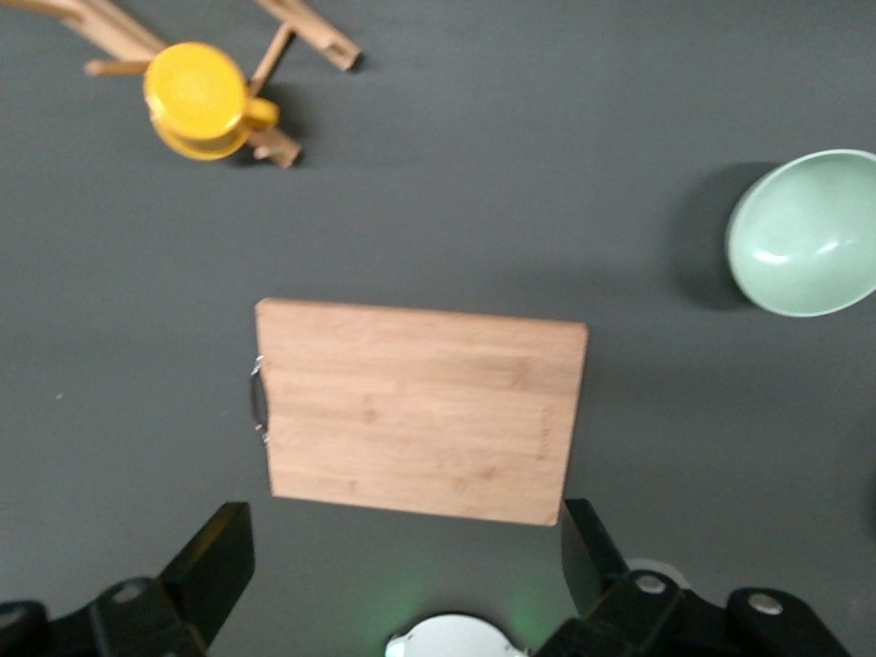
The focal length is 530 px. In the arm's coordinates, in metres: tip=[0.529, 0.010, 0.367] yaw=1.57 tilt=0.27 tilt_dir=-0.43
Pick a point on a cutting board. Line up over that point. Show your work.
Cutting board: at (422, 407)
Where the gripper would land: (473, 273)
Offset right in the picture ≈ -0.054 m
Offset up in the picture ≈ -0.140 m
Picture right, in the arm's axes = (cos(yaw), sin(yaw)) = (cos(1.57), sin(1.57)) = (0.001, 1.000)
Picture up, in the arm's axes = (-sin(yaw), cos(yaw)) = (-1.000, 0.001)
Move = offset right × picture right + offset up × picture up = -0.054 × (0.001, 1.000) + (-0.140) × (-1.000, 0.001) = (0.140, -0.054) m
Goal = tip + move = (0.529, 0.010) + (0.140, -0.054) = (0.669, -0.044) m
Length of the move = √(0.140² + (-0.054)²) = 0.150 m
Lined up already (within 0.02 m)? 0.150 ≥ 0.02, so no
